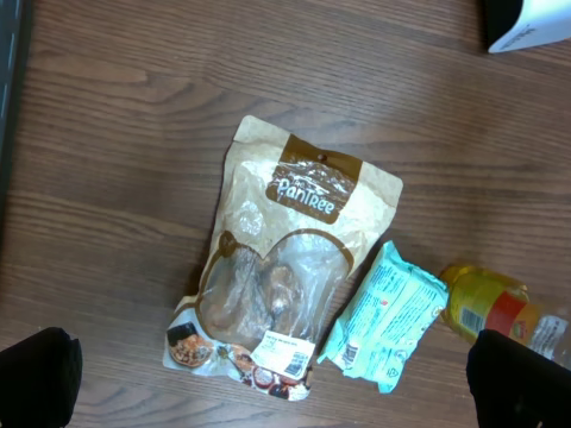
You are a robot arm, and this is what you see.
Moving straight along its axis, the tool tip reaches the level of the PanTree snack bag at (308, 200) after 232 millimeters.
The arm brings its fingertips to the white barcode scanner at (527, 23) by translating the gripper 205 millimeters right, 76 millimeters up and 260 millimeters forward.
The PanTree snack bag at (308, 200) lies to the gripper's right.
The gap from the gripper tips to the teal packet at (397, 303) is around 272 millimeters.
